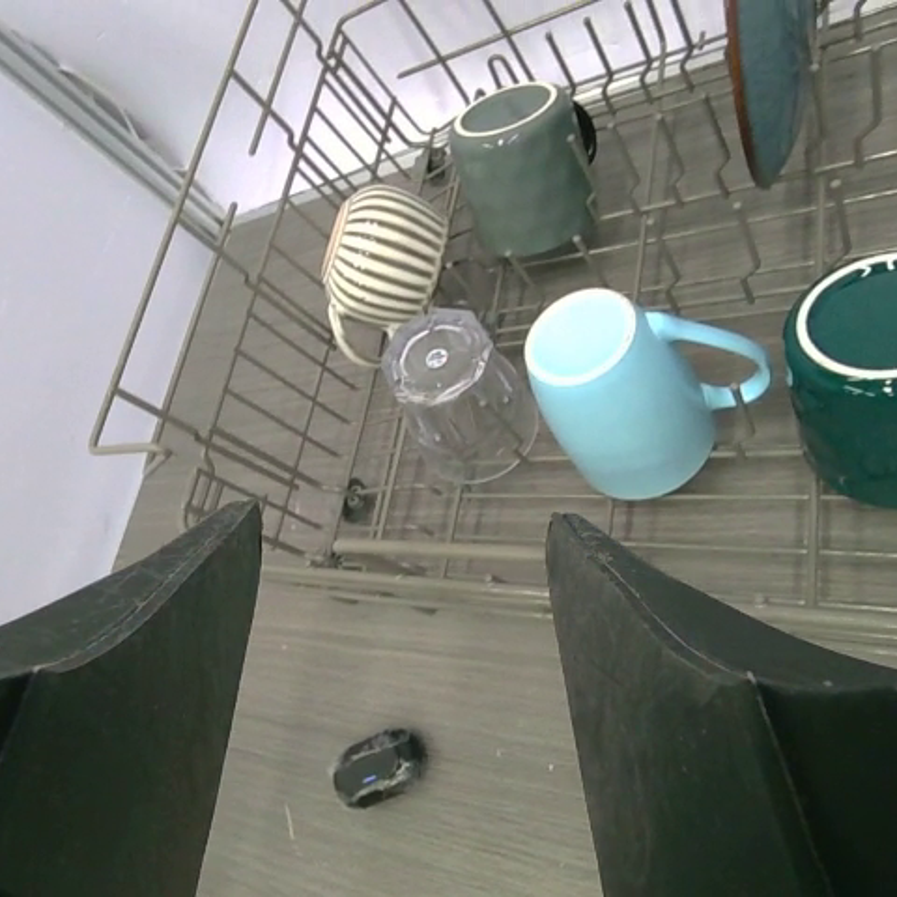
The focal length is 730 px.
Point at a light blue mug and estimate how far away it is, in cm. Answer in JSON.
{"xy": [625, 406], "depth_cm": 34.9}
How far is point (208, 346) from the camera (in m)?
0.803
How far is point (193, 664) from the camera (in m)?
0.107
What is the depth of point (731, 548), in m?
0.401
